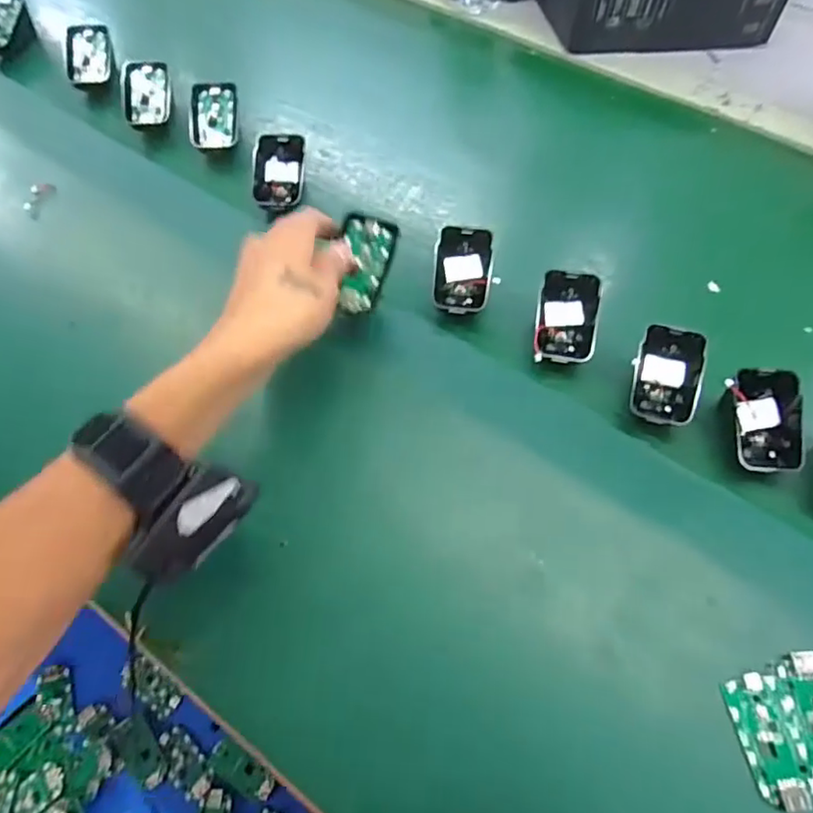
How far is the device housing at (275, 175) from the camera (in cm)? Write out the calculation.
Opposite edges: (279, 133), (276, 215)
True size: about 7.2 cm
Size in pixels = sqrt((279 - 276)^2 + (215 - 133)^2) = 82 px
Focal length: about 570 px
Depth = focal length * true size / size in pixels = 570 * 7.2 / 82 = 50.0 cm
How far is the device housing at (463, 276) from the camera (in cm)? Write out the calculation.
Opposite edges: (465, 227), (460, 315)
True size: about 6.9 cm
Size in pixels = sqrt((465 - 460)^2 + (315 - 227)^2) = 88 px
Depth = focal length * true size / size in pixels = 570 * 6.9 / 88 = 44.7 cm
